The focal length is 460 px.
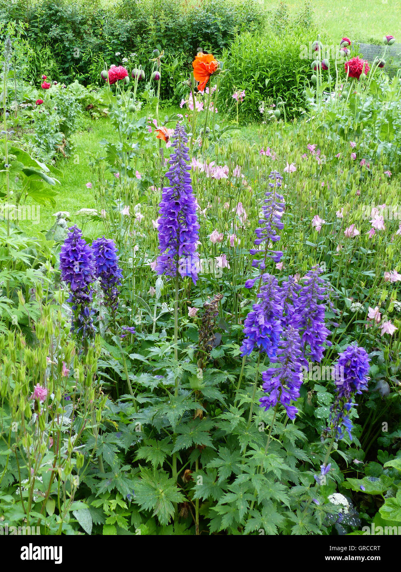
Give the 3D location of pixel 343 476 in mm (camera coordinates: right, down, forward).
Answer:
(810, 1076, 2629)

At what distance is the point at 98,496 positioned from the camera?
220 cm

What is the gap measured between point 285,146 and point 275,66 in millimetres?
6925

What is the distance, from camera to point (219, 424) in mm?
2277

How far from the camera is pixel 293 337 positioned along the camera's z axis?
1.89 metres

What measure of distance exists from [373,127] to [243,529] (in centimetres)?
536

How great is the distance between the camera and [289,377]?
193 centimetres

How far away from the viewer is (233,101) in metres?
9.98

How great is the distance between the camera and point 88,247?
2.12 metres

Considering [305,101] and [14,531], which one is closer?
[14,531]

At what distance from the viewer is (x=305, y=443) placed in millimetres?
2631

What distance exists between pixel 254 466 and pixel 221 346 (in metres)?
0.73

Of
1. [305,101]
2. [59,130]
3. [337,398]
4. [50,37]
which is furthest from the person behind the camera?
[50,37]

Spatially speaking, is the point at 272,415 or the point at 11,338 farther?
the point at 272,415

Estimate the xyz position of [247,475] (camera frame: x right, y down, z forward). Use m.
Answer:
(0.21, 0.83, 2.03)

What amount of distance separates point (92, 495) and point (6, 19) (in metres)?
12.9

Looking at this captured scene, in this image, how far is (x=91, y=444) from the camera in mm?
2115

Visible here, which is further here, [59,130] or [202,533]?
[59,130]

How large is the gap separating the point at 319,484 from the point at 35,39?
1301 centimetres

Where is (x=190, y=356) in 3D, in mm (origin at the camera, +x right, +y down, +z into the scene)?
(-51, 359, 2379)

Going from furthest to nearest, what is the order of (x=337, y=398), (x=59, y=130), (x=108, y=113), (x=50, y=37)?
(x=50, y=37) → (x=59, y=130) → (x=108, y=113) → (x=337, y=398)

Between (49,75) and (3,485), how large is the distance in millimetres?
11273
